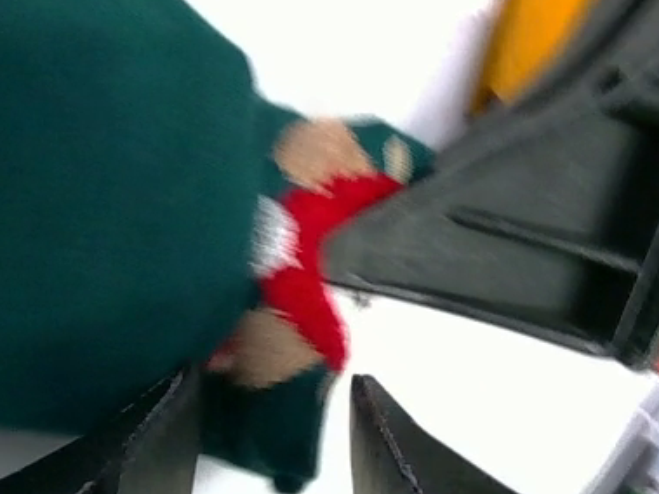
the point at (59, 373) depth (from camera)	11.6 centimeters
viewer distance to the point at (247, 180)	14.6 centimeters
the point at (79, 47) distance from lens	11.8 centimeters
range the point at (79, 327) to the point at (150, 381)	1.9 centimeters
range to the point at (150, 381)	12.9 centimeters
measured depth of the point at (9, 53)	10.9 centimeters
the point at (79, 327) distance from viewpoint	11.8 centimeters
